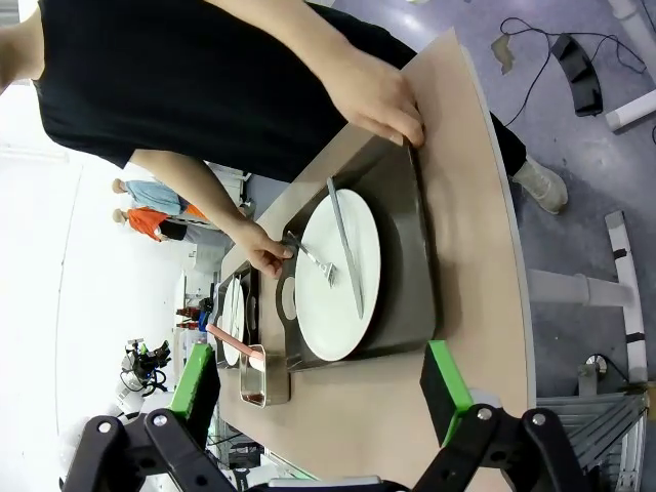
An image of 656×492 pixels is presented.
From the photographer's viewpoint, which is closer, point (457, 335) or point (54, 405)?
point (457, 335)

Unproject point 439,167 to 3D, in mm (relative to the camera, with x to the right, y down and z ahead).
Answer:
(128, -100, 415)

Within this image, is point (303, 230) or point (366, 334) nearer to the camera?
point (366, 334)

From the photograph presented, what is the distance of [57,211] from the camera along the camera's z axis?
428.1 cm

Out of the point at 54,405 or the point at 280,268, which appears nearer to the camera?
the point at 280,268

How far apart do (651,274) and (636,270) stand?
5.6 cm

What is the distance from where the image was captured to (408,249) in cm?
44.7

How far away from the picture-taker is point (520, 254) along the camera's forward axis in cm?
31.5

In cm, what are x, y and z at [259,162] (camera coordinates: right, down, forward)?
(-14.5, -18.9, 75.0)

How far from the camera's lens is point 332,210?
0.61 meters

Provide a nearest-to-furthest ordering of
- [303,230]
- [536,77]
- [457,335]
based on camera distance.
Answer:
[457,335]
[303,230]
[536,77]

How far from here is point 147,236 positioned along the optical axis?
5.03 m

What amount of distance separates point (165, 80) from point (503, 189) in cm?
52.1

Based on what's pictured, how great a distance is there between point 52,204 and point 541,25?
5758 mm

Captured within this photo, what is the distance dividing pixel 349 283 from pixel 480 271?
9.16 inches

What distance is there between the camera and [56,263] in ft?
13.61

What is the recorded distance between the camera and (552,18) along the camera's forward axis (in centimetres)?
108.6

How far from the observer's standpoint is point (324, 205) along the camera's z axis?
643mm

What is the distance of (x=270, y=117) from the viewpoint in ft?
2.06

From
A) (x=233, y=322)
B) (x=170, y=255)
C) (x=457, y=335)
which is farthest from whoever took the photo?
(x=170, y=255)

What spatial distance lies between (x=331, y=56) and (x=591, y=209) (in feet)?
3.38

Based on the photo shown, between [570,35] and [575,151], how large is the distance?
49.0cm

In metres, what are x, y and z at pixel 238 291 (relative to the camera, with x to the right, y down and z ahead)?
(-0.258, 0.109, 1.028)
